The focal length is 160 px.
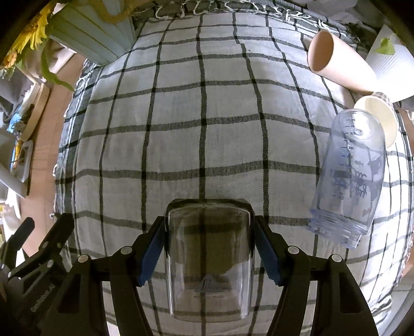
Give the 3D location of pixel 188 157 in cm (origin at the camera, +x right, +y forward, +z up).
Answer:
(-2.0, 15.1, 1.9)

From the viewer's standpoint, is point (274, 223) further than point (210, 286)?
Yes

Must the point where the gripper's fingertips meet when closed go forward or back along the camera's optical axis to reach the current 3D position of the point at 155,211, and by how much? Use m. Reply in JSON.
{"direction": "forward", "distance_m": 0.019}

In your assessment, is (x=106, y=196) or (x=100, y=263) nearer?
(x=100, y=263)

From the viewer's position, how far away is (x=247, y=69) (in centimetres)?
16.0

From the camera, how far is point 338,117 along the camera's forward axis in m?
0.136

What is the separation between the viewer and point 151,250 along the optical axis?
7.5 cm

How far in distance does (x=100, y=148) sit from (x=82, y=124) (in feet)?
0.220

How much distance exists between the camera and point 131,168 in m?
0.155

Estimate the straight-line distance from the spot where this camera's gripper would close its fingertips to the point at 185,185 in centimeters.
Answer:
4.1

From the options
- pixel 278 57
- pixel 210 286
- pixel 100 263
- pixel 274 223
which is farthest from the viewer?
pixel 278 57

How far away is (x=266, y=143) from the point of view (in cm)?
14.7

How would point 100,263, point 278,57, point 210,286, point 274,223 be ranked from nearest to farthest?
point 100,263 < point 210,286 < point 274,223 < point 278,57

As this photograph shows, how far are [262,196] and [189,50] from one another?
21.3 centimetres

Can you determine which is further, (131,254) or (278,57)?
(278,57)

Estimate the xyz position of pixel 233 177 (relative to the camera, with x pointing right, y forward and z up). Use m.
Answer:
(0.023, 0.146, -0.001)

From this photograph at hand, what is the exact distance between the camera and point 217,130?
0.500 feet

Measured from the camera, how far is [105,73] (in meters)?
0.180

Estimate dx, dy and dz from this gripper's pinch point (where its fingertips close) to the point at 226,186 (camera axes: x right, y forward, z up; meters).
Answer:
(0.015, 0.016, 0.027)

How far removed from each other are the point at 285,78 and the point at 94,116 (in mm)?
260

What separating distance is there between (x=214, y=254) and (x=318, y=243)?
12.4cm

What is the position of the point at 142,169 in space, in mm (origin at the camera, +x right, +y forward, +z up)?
(-68, 153, 8)

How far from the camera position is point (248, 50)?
16.4 centimetres

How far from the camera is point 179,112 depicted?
0.520ft

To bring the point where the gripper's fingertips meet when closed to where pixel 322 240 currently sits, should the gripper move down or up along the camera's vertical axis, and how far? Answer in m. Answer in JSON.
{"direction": "down", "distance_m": 0.033}

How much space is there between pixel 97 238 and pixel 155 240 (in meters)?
0.132

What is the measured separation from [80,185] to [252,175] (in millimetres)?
209
